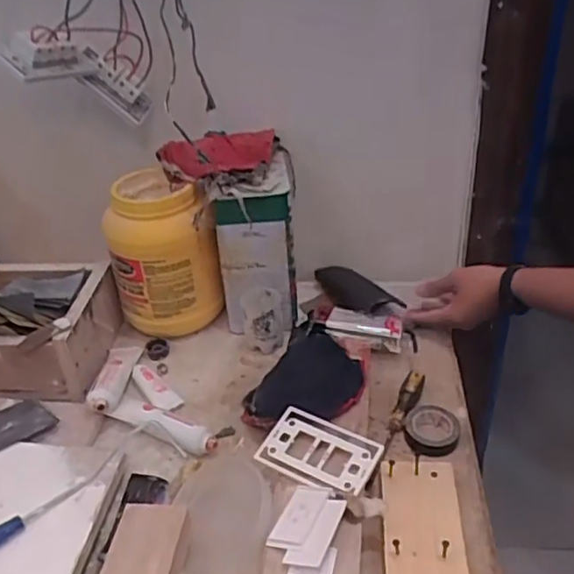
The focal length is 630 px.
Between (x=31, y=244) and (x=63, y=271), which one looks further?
(x=31, y=244)

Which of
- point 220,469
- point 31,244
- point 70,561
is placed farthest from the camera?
point 31,244

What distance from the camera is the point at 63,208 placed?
104.0 cm

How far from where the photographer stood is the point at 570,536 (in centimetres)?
165.6

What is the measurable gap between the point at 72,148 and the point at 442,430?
669 millimetres

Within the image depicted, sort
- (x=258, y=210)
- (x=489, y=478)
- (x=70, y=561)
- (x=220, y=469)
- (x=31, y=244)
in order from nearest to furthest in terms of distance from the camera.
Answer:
1. (x=70, y=561)
2. (x=220, y=469)
3. (x=258, y=210)
4. (x=31, y=244)
5. (x=489, y=478)

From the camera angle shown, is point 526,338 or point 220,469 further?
point 526,338

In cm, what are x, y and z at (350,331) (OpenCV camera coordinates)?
(8.8, 6.2, 87.1)

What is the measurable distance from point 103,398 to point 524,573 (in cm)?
129.4

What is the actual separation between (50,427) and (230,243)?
13.11 inches

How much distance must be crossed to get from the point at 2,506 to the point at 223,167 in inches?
19.81

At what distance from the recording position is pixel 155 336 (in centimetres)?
95.0

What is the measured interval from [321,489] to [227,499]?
101 mm

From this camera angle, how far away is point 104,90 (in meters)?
0.879

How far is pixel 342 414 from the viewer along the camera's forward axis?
0.736 metres

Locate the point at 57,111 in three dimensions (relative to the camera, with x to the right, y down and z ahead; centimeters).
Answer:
(-33.0, -25.2, 89.9)

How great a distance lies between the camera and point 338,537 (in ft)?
1.984

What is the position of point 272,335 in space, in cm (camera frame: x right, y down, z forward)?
(-2.0, 6.9, 89.8)

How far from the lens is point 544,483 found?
1.719 meters

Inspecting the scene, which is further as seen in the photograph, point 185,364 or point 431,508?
point 185,364

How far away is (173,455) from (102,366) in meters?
0.206

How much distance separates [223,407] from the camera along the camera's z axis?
835mm

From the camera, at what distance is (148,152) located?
3.059 feet
